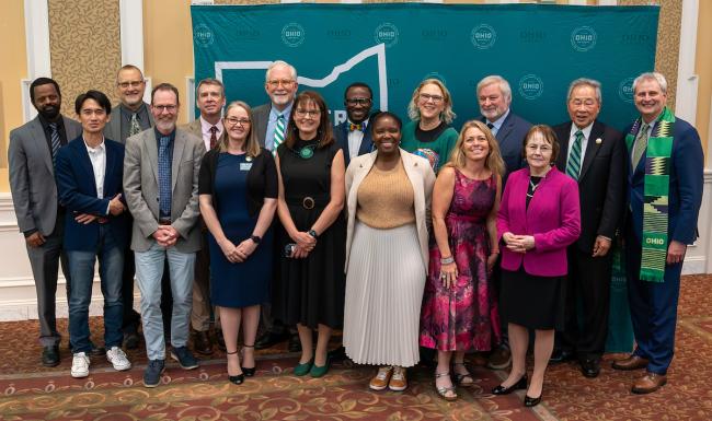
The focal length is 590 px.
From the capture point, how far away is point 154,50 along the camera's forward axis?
4.62 m

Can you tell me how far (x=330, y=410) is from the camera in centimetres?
298

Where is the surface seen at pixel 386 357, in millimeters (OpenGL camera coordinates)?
(160, -781, -3154)

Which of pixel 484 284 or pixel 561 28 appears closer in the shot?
pixel 484 284

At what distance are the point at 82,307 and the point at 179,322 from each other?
57 centimetres

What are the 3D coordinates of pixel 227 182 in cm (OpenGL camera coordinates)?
(-68, 15, -315)

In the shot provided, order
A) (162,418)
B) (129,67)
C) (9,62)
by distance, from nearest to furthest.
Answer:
(162,418)
(129,67)
(9,62)

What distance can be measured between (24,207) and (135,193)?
2.51 feet

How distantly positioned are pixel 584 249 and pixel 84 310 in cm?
292

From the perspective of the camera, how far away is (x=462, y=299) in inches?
123

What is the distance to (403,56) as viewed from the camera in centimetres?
410

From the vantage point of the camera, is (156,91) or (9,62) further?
(9,62)

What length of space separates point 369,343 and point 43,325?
2056 mm

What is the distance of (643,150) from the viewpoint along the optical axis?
128 inches

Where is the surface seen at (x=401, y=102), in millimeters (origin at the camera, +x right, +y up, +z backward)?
(318, 758, -4145)

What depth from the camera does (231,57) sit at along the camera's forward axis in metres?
4.04

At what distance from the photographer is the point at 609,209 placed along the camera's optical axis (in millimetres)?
3295

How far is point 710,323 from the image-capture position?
4.50 meters

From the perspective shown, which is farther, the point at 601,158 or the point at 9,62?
the point at 9,62

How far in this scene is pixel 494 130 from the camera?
11.6 ft

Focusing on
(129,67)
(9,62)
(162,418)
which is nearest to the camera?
(162,418)

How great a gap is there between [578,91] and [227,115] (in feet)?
6.42

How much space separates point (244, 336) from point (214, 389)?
0.34 metres
